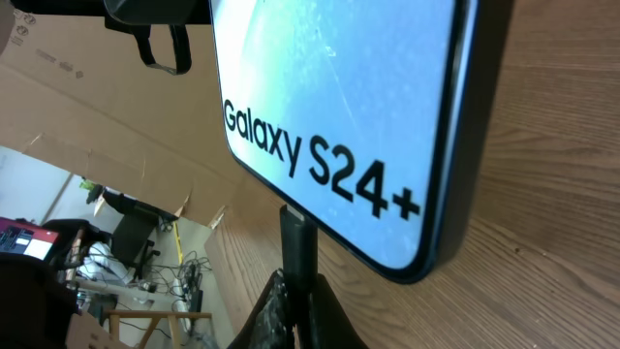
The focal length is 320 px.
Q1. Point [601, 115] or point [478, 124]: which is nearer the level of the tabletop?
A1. point [601, 115]

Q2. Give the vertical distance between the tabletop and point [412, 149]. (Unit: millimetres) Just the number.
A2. 355

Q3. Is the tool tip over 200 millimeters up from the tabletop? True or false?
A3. True.

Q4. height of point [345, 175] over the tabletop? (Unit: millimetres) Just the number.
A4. 351

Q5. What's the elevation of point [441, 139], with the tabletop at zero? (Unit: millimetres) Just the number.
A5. 356

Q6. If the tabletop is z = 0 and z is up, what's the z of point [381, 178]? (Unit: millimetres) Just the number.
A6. 352

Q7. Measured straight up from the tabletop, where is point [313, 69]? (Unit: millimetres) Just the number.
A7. 362

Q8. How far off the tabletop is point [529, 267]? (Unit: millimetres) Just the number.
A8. 0

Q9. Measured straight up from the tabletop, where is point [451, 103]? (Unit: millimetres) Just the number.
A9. 358

